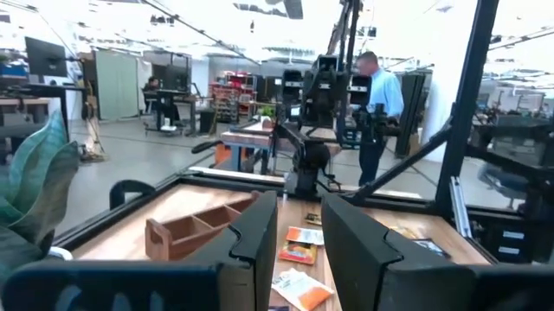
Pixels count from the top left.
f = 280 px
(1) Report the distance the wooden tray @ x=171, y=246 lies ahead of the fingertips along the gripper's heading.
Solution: 9.8 in
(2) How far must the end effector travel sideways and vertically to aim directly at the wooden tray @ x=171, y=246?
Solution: left 6.7 in; down 8.3 in
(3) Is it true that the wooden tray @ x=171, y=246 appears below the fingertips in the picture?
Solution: yes
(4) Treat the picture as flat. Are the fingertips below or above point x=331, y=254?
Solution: above
